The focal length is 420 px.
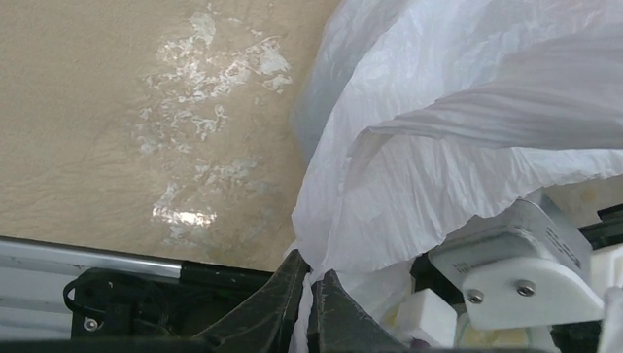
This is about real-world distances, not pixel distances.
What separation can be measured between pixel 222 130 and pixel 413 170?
195 mm

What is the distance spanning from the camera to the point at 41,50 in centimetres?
27.7

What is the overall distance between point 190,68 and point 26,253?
17.4cm

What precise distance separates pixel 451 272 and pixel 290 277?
0.209 ft

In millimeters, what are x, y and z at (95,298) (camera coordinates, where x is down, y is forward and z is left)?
(87, 301, 153)

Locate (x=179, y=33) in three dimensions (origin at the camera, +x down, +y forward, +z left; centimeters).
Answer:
(-9.3, 28.1, 8.6)

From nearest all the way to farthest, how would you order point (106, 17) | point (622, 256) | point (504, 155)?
point (504, 155) → point (622, 256) → point (106, 17)

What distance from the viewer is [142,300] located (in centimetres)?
30.3

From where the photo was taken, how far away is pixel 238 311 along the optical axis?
91 mm

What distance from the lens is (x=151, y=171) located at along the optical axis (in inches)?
11.60

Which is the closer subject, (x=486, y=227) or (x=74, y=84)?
(x=486, y=227)

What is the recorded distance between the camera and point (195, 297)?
300mm

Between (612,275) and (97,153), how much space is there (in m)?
0.300

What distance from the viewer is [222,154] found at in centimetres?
29.6

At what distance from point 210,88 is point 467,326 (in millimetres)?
218

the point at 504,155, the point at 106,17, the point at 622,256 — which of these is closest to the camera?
the point at 504,155

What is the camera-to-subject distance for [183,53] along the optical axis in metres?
0.283

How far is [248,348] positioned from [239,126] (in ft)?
0.780

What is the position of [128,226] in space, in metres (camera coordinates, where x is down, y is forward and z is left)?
(0.035, 0.301, 0.129)

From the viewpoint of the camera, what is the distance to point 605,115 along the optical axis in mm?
104

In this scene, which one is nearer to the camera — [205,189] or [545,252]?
[545,252]

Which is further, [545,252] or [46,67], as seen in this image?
[46,67]

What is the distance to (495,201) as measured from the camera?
115mm
